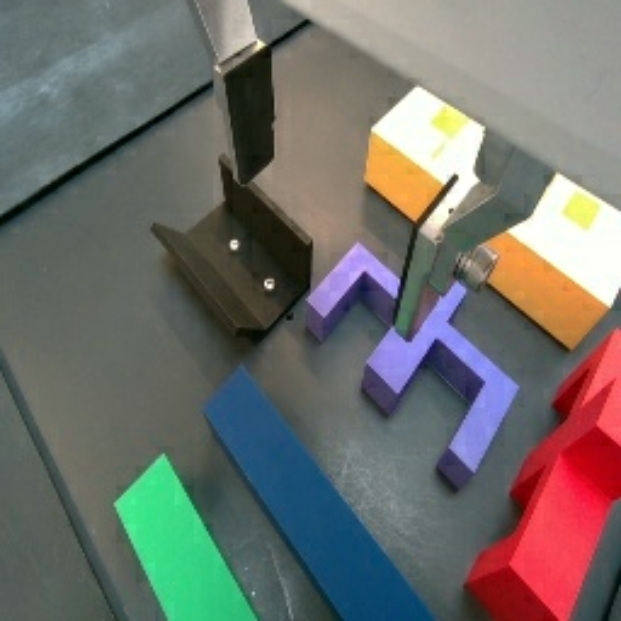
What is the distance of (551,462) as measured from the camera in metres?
0.226

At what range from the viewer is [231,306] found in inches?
12.48

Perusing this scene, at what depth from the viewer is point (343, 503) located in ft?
0.781

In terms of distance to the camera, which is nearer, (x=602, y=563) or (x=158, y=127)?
(x=602, y=563)

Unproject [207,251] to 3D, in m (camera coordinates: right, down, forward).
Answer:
(-0.093, -0.043, 0.366)

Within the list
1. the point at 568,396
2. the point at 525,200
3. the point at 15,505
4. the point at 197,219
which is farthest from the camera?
the point at 197,219

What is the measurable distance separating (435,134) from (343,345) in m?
0.184

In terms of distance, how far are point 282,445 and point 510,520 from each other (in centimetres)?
16.9

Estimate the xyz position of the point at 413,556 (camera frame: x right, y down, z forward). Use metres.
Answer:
(0.076, 0.127, 0.259)

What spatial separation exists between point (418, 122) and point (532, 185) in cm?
31.5

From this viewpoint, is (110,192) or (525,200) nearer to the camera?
(525,200)

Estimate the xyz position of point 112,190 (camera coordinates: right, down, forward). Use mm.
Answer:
(-209, -98, 412)

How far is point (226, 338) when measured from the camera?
1.091 feet

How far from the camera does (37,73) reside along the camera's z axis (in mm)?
397

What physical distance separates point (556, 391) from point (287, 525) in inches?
9.34

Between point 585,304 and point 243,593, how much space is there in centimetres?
30.1

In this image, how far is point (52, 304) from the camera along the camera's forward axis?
34.6cm

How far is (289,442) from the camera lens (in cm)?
25.5

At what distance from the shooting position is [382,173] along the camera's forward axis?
390 millimetres

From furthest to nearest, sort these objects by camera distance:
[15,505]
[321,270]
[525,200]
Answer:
[321,270] > [15,505] > [525,200]

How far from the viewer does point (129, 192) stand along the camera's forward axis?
0.410 m

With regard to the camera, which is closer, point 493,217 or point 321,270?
point 493,217

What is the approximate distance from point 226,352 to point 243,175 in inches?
7.45
